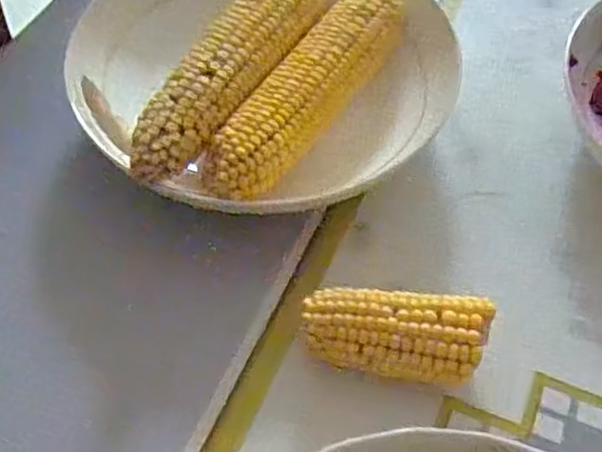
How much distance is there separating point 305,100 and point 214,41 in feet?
0.182

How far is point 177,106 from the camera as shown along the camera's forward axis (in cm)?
32.5

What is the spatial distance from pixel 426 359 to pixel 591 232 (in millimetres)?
128

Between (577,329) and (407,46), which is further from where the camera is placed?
(407,46)

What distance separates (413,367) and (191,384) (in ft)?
0.326

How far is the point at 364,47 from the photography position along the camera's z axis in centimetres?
36.9

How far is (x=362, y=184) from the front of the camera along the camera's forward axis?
336mm

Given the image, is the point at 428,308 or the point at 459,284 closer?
the point at 428,308

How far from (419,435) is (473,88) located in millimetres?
229

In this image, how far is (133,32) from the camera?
413mm

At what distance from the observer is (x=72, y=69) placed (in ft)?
1.211

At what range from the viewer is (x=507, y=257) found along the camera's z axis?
0.349 m

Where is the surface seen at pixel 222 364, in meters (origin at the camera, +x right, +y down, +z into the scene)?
(-0.036, 0.063, 0.316)

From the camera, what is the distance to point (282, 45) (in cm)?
37.0

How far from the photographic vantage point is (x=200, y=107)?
12.90 inches

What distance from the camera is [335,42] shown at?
0.365 m

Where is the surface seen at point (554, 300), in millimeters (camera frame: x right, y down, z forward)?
(122, 36, 334)

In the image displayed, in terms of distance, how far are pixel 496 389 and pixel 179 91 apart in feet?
0.654

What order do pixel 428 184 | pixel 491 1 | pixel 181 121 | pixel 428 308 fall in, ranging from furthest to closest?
pixel 491 1
pixel 428 184
pixel 181 121
pixel 428 308

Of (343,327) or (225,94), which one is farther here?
(225,94)

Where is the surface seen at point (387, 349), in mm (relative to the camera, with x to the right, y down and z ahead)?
(36, 51, 288)

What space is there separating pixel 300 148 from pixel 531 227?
126 millimetres

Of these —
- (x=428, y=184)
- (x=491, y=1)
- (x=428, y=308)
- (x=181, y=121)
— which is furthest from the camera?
(x=491, y=1)
